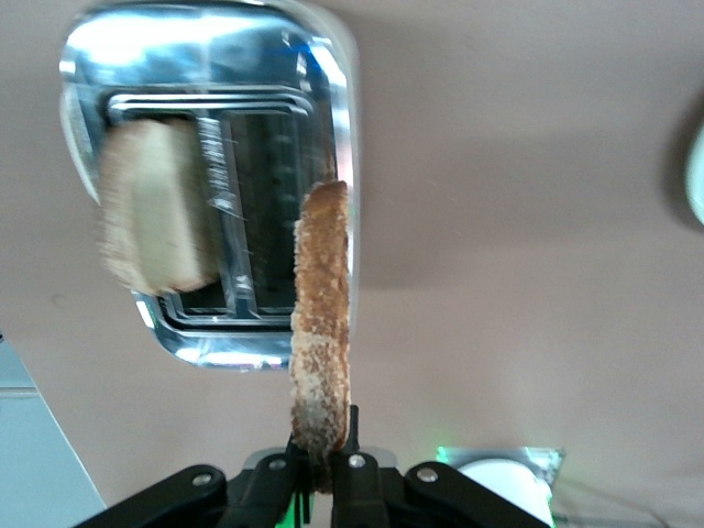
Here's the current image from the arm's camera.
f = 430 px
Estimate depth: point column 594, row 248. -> ~0.468 m.
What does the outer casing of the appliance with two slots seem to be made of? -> shiny metal
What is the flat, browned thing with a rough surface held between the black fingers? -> a slice of bread
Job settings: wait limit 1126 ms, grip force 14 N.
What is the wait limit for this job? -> 1126 ms
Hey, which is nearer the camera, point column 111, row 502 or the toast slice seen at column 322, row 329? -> The toast slice seen at column 322, row 329.
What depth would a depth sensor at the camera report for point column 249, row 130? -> ~0.239 m.
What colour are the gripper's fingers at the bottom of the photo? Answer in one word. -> black
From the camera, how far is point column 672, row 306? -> ~0.507 m.
